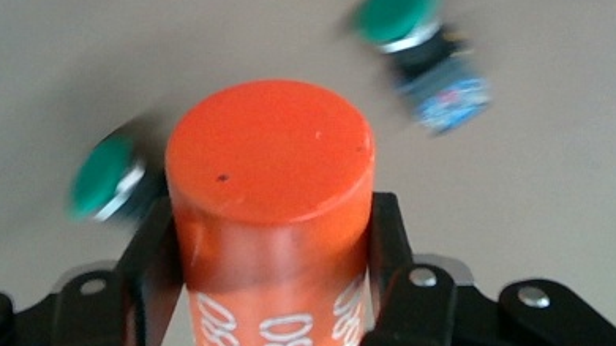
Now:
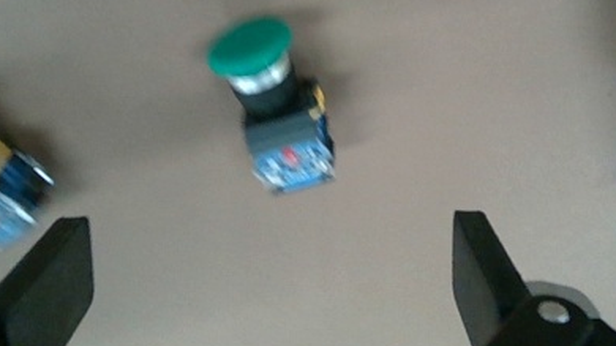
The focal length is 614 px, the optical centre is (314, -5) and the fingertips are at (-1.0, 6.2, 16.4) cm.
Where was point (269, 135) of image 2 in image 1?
[430, 82]
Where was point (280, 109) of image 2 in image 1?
[438, 56]
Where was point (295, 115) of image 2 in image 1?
[447, 59]
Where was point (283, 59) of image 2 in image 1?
[432, 11]
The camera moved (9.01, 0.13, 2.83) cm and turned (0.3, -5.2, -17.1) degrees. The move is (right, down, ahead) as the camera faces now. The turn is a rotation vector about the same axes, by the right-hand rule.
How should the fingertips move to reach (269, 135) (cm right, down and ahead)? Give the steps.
Same point in image 1: (430, 82)
Lens distortion: small
Without the rotation = (430, 82) rotated by (-0.3, 5.2, 17.1) degrees = (456, 126)
Parallax in x = 456 - 269 = 187 px
Pixels from centre = 456 - 314 = 142 px
Depth = (focal length * move right - pixels from centre * move ahead) / parallax = (614 * 9.01 - 142 * 2.83) / 187 = (5532.14 - 401.86) / 187 = 5130.28 / 187 = 27.4 cm
Right of the camera = (x - centre x) * depth / focal length = (269 - 314) * 27.4 / 614 = -2.0 cm
Down from the camera = (y - centre y) * depth / focal length = (135 - (-5)) * 27.4 / 614 = 6.2 cm
Offset = (right, down, depth) - fingertips = (-2.0, 6.2, 27.4) - (-1.0, 6.2, 16.4) = (-1.0, 0.0, 11.0) cm
Between the fingers? no
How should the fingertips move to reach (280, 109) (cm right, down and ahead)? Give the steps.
Same point in image 1: (438, 56)
Lens distortion: small
Without the rotation = (438, 56) rotated by (-0.3, 5.2, 17.1) degrees = (472, 103)
Parallax in x = 472 - 280 = 192 px
Pixels from centre = 472 - 314 = 158 px
Depth = (focal length * move right - pixels from centre * move ahead) / parallax = (614 * 9.01 - 158 * 2.83) / 192 = (5532.14 - 447.14) / 192 = 5085 / 192 = 26.5 cm
Right of the camera = (x - centre x) * depth / focal length = (280 - 314) * 26.5 / 614 = -1.5 cm
Down from the camera = (y - centre y) * depth / focal length = (109 - (-5)) * 26.5 / 614 = 4.9 cm
Offset = (right, down, depth) - fingertips = (-1.5, 4.9, 26.5) - (-1.0, 6.2, 16.4) = (-0.5, -1.3, 10.1) cm
Between the fingers? no
